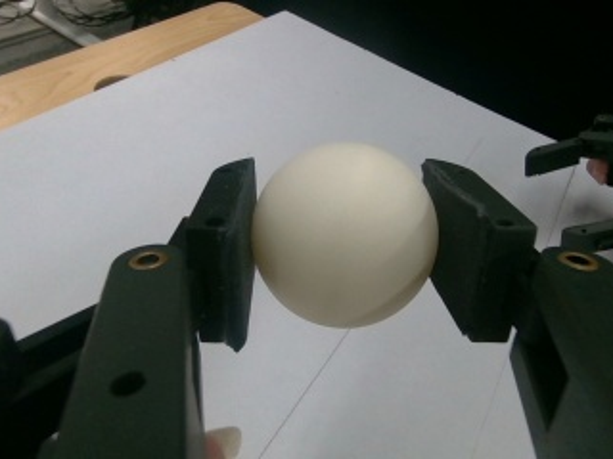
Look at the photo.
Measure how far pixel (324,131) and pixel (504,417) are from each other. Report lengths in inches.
Roughly 10.7 in.

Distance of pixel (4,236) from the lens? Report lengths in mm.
That's 261 mm.

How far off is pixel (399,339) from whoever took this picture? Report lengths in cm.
Maybe 26.0 cm.

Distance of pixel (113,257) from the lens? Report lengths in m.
I'd estimate 0.264 m.

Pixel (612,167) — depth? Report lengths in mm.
It's 320 mm away.

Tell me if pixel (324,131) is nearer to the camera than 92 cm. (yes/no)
Yes

